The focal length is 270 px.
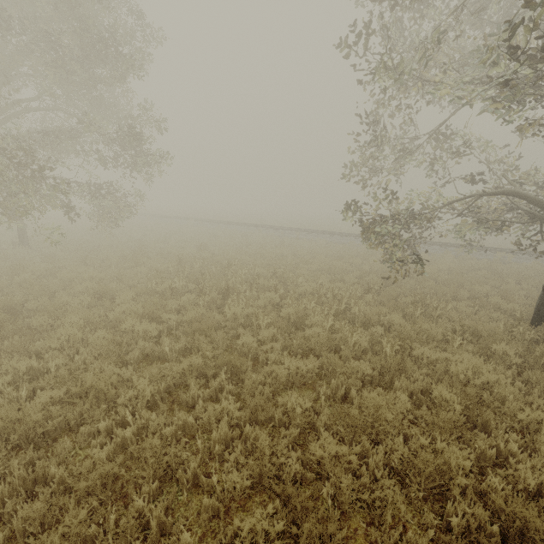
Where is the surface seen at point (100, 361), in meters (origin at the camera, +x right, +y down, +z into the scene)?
(-3.32, 1.74, 5.31)

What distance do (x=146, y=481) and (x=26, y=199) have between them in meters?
10.4

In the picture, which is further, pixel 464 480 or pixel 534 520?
pixel 464 480

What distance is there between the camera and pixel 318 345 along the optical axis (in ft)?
20.9

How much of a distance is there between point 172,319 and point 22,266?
7517mm

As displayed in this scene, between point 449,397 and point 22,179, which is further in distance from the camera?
point 22,179

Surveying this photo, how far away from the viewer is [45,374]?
16.5 ft

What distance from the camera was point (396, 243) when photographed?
393 inches

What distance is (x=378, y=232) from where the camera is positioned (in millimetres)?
9566

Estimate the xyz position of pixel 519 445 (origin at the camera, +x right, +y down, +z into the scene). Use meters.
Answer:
(3.83, 2.69, 4.22)

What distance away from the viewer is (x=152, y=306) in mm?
7625

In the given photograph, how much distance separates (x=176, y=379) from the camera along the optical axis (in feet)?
17.3

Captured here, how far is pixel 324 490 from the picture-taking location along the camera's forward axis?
3292 millimetres

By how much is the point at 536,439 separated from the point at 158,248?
17.5 meters

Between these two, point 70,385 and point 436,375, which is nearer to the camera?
point 70,385

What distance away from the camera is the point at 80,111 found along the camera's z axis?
693 inches

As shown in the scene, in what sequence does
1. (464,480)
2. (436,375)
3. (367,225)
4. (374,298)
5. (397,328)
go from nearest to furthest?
(464,480), (436,375), (397,328), (374,298), (367,225)

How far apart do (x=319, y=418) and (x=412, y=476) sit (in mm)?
1397

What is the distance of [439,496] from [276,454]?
7.12 ft

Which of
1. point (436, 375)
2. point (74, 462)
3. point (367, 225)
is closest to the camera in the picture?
point (74, 462)

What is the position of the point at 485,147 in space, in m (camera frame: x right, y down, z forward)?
(7.99, -4.64, 10.25)

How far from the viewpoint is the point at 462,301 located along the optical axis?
10.1m
